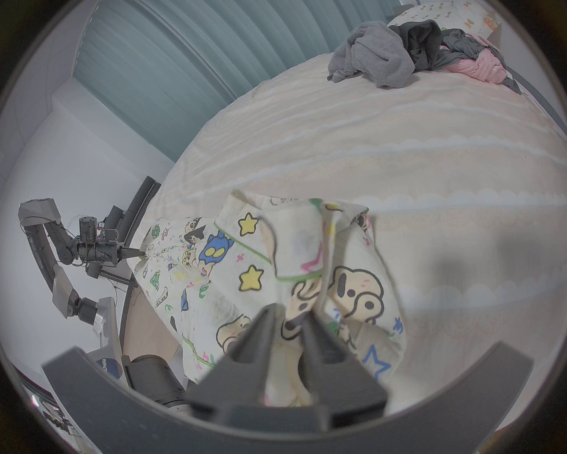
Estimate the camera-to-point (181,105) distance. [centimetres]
124.5 centimetres
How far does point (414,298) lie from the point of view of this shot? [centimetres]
7.6 centimetres
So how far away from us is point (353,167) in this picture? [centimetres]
14.9 centimetres
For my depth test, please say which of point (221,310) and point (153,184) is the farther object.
point (153,184)
